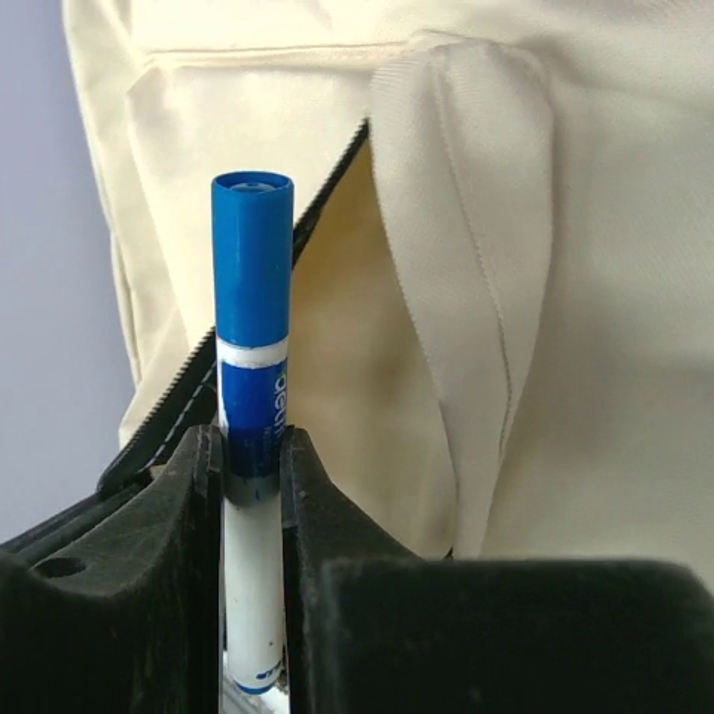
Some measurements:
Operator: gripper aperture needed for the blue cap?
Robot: ~0.6 in
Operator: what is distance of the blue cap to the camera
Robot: ~4.3 in
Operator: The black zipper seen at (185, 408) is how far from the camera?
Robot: ~6.5 in
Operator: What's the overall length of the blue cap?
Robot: ~1.3 in
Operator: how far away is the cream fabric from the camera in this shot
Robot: ~6.3 in
